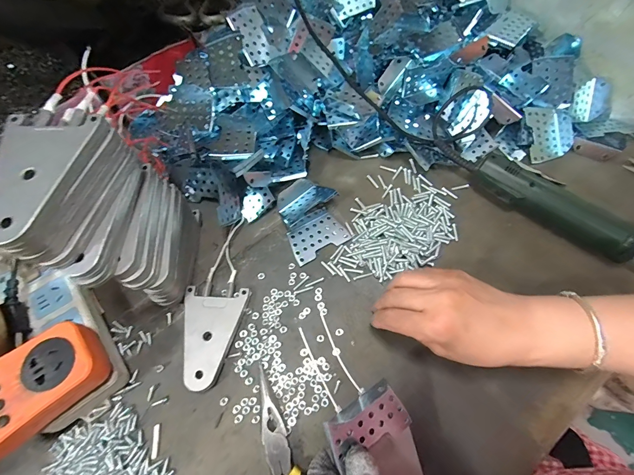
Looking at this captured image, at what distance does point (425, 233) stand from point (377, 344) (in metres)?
0.14

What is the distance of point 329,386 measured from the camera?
0.32 meters

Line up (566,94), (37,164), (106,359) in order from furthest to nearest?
(566,94) > (106,359) > (37,164)

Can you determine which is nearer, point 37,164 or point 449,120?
point 37,164

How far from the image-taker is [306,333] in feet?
1.11

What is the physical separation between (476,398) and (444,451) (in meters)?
0.06

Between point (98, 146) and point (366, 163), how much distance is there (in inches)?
11.95

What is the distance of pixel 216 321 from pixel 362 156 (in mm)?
283

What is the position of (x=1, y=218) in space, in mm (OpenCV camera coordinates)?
(-200, -12, 202)

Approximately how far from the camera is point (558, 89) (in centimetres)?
43.5

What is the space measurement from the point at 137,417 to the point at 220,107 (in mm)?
345

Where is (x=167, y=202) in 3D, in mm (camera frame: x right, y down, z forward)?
(-149, -34, 317)

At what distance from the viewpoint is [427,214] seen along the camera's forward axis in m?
0.40

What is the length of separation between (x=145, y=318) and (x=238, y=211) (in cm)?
16.0

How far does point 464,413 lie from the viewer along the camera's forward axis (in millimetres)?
312

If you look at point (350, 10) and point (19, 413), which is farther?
point (350, 10)

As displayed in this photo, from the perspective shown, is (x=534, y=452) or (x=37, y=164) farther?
(x=534, y=452)

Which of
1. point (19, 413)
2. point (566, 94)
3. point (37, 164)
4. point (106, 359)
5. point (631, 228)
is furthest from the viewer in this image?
point (566, 94)

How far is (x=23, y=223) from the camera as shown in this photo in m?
0.20

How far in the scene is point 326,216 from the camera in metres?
0.39

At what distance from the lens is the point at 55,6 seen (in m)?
0.44

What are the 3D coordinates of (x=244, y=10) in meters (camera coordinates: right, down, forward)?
(-0.086, -0.269, 0.378)

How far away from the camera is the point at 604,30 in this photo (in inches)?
15.91
